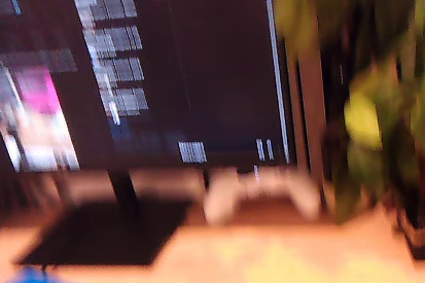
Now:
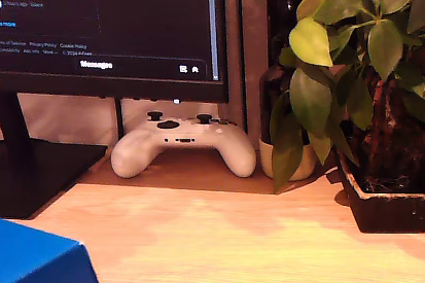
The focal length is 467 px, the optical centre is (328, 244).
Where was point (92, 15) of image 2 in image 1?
[188, 110]
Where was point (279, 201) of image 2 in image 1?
[343, 233]
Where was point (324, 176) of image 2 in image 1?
[380, 205]
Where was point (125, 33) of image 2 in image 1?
[214, 121]
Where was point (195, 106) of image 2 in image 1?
hidden
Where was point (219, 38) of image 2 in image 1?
[288, 118]
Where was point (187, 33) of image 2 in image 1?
[263, 117]
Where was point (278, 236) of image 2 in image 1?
[345, 271]
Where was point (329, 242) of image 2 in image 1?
[388, 274]
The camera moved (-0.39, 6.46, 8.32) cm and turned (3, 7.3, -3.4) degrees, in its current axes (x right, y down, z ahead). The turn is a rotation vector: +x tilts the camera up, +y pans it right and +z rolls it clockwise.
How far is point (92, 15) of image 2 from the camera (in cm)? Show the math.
In image 1: (188, 110)
Lens distortion: small
Corrected for the turn = (188, 110) rotated by (-3, -7.3, 3.4) degrees = (131, 120)
Parallax in y = 120 - 15 = 105 px
Pixels from centre = 120 - 244 = -124 px
Depth = (focal length * move down - pixels from centre * move ahead) / parallax = (467 * 6.46 - (-124) * 8.32) / 105 = (3016.82 - (-1031.68)) / 105 = 4048.5 / 105 = 38.6 cm
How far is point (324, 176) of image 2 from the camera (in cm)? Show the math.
In image 1: (380, 205)
Lens distortion: small
Corrected for the turn = (380, 205) rotated by (-3, -7.3, 3.4) degrees = (322, 231)
Parallax in y = 231 - 176 = 55 px
Pixels from centre = 231 - 244 = -13 px
Depth = (focal length * move down - pixels from centre * move ahead) / parallax = (467 * 6.46 - (-13) * 8.32) / 55 = (3016.82 - (-108.16)) / 55 = 3124.98 / 55 = 56.8 cm
